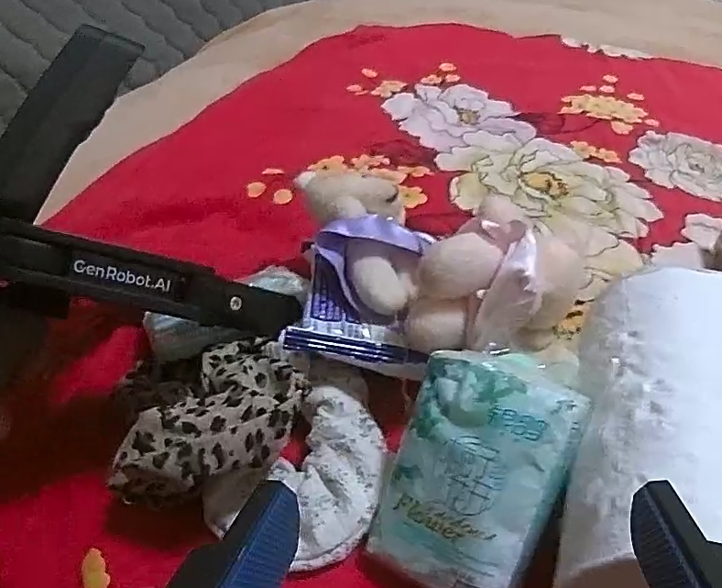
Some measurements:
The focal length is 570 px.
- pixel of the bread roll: no bread roll in view
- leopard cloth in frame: 1
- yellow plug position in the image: yellow plug not visible
